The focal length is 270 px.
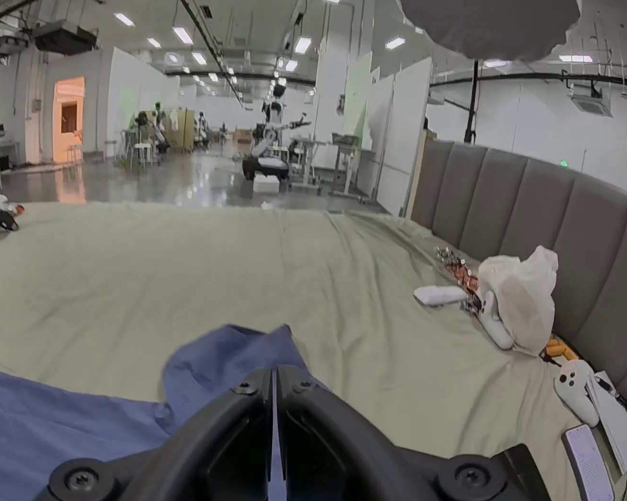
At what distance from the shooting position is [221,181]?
373.6 cm

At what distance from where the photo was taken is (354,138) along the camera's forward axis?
3.476 meters

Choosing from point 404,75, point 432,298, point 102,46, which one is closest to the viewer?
point 432,298

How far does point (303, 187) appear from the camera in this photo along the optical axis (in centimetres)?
388.3

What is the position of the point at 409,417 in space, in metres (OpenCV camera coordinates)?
(0.117, 0.192, 0.266)

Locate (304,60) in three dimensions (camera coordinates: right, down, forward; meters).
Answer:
(-0.086, -4.938, 5.958)

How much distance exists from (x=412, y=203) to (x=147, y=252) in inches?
38.05

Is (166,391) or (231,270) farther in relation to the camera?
(231,270)

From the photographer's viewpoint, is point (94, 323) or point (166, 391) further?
point (94, 323)

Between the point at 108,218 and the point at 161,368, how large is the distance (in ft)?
2.049

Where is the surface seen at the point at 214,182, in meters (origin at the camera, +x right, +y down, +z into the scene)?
(-1.406, -0.990, 3.626)

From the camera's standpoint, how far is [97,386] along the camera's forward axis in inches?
8.27

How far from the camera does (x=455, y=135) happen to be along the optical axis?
7.177m

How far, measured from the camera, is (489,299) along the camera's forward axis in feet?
1.524

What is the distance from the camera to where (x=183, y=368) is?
0.270 meters

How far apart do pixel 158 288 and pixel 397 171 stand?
9.293 feet

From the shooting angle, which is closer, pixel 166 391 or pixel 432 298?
pixel 166 391

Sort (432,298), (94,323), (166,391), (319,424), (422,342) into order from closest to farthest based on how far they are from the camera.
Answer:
(319,424) → (166,391) → (94,323) → (422,342) → (432,298)

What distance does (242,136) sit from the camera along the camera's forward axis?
6.103m

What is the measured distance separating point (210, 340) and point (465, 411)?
1.118ft

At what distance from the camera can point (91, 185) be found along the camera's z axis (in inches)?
116.31

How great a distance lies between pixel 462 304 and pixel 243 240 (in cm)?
52.4

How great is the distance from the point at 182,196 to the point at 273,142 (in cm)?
163.4
